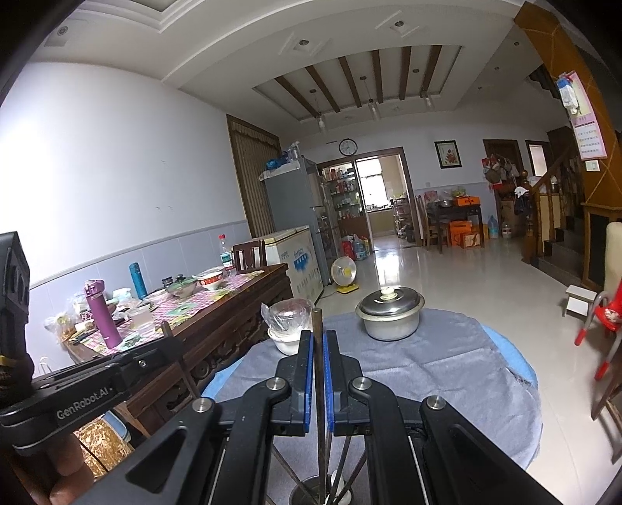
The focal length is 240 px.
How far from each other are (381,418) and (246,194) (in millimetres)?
3041

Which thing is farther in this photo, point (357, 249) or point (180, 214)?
point (357, 249)

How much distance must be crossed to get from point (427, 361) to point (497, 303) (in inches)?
69.15

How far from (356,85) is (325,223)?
7.302ft

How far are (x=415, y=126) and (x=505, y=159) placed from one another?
2.103 m

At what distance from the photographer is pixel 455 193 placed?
3.807m

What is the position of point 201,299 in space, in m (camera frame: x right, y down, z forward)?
(-0.448, 0.101, 0.860)

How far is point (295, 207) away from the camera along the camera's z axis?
315.5cm

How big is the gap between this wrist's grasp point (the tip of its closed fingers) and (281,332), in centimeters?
59.8

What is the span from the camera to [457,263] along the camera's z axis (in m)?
2.943

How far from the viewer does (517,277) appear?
198.7 cm

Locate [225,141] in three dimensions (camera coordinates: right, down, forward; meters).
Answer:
(-1.079, -1.588, 2.403)

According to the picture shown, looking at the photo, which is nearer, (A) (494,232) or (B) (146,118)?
(B) (146,118)

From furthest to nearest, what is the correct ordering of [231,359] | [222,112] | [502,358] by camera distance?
[222,112] > [231,359] > [502,358]

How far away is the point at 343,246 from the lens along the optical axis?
14.674ft

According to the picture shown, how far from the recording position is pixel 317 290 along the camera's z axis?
2.848 m

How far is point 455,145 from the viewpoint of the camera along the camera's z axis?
366.2 centimetres

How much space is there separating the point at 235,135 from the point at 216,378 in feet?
9.763

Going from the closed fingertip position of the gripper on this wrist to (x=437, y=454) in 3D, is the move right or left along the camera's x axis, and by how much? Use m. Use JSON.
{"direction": "right", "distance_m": 0.035}

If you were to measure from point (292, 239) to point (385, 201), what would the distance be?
10.604 ft

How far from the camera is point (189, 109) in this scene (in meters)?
1.785

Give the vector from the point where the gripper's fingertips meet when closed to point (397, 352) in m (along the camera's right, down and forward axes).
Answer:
(0.229, 0.185, 0.491)

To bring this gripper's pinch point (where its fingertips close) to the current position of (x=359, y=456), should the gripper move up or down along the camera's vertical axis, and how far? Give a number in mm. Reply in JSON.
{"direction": "down", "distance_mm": 293}

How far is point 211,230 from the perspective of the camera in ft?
6.992

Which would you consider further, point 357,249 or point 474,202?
point 357,249

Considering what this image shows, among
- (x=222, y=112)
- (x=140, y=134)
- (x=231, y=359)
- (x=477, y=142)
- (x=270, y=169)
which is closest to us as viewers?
(x=231, y=359)

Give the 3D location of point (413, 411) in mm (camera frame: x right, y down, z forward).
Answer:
(35, 49, 69)
